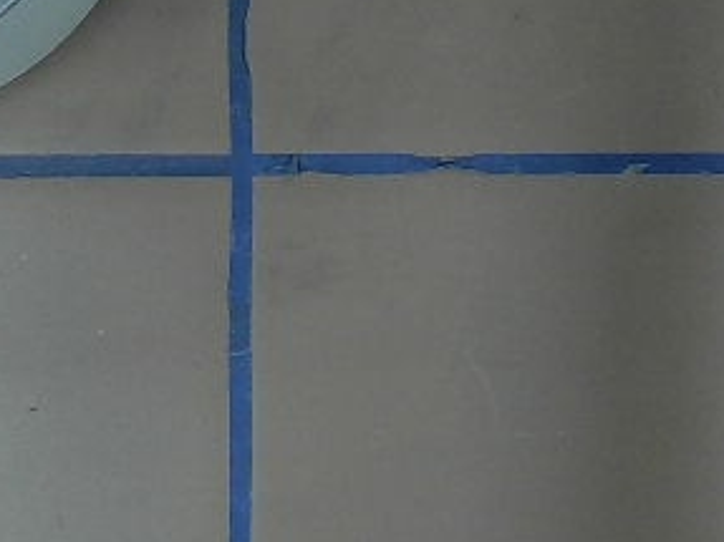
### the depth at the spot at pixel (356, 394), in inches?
21.1 inches

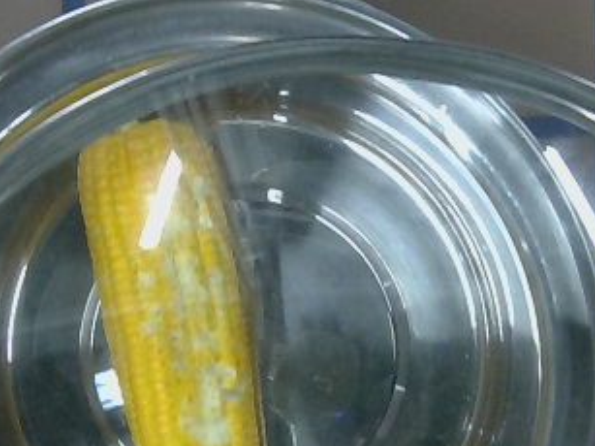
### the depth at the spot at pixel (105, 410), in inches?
12.3 inches

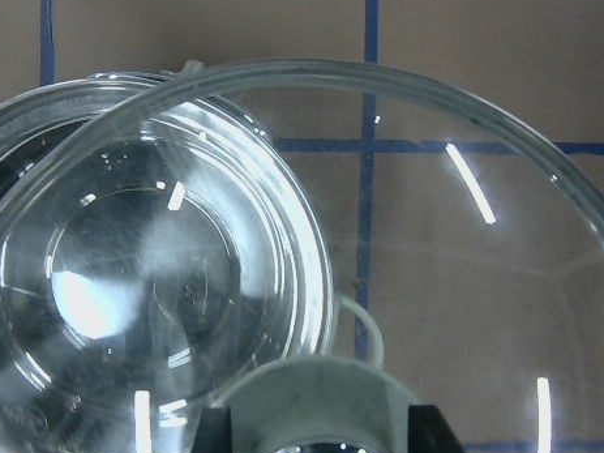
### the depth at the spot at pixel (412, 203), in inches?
18.4 inches

